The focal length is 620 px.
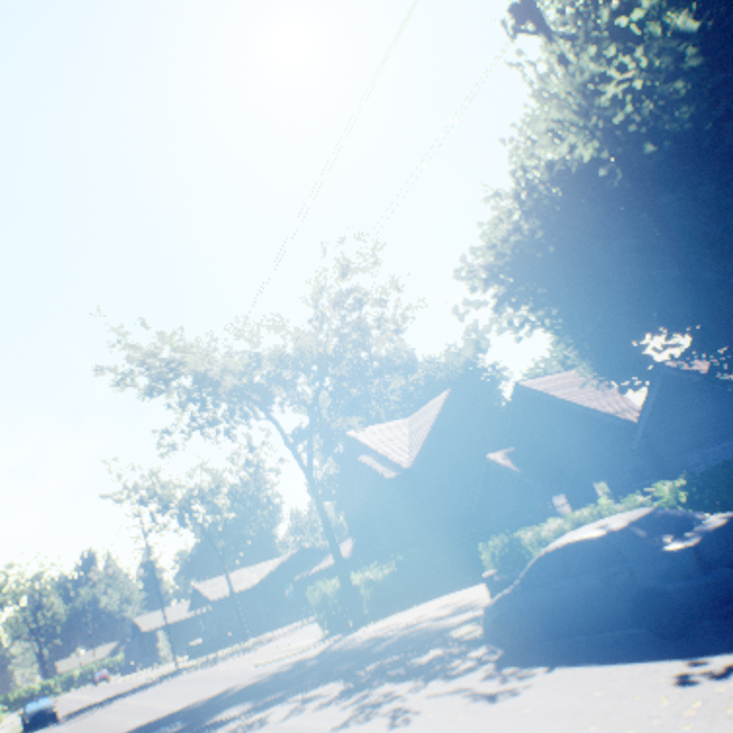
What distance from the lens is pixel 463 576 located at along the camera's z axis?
112ft

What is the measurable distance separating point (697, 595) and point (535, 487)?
2034cm

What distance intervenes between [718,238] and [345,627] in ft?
76.8

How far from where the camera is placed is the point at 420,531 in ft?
122

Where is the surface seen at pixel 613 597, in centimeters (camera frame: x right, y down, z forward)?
(360, 344, 953)

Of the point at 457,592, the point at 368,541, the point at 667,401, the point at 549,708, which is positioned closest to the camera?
the point at 549,708

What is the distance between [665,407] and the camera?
75.6ft

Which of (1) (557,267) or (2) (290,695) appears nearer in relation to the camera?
(1) (557,267)

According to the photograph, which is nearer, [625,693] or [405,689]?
[625,693]

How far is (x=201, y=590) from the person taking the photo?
62194mm

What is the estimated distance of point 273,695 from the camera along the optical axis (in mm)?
16293

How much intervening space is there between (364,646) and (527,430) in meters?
14.1

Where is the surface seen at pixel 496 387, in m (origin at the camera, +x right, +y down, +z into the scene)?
(15.22, 2.69, 76.41)

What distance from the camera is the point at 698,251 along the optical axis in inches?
451

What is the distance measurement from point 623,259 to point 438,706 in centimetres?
862

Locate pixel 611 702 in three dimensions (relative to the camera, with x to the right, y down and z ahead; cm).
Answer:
(268, 375, 713)

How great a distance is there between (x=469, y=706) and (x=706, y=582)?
11.8 ft

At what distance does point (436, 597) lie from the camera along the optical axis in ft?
96.1

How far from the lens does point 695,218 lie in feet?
40.5

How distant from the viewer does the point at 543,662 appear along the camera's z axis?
1010 cm

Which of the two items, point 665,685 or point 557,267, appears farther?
point 557,267

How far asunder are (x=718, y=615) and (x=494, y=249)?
7.54 metres

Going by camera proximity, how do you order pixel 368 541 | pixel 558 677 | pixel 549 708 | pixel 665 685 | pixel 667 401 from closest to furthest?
pixel 665 685
pixel 549 708
pixel 558 677
pixel 667 401
pixel 368 541
